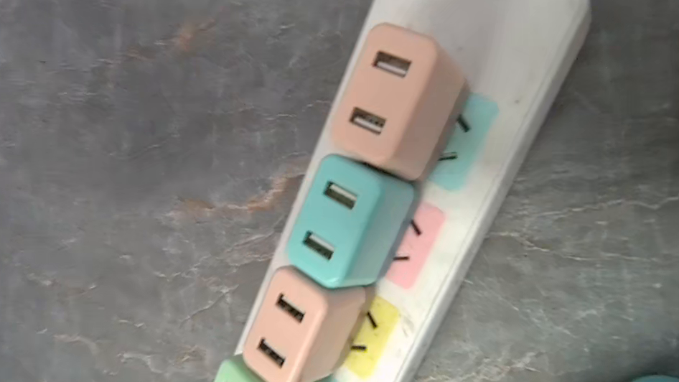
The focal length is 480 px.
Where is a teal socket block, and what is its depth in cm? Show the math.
Position in the image: (355, 212)
Edge pixels: (324, 286), (372, 168)
Apparent span = √((372 − 324)² + (286 − 168)²) = 127 px
Physical span ≈ 4.1 cm
Depth = focal length × physical span / apparent span = 480 × 4.1 / 127 = 15.5 cm
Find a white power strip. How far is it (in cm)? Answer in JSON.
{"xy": [503, 15], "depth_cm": 17.8}
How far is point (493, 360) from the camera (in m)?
0.21
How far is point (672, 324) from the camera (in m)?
0.18
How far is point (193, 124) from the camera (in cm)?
29.3
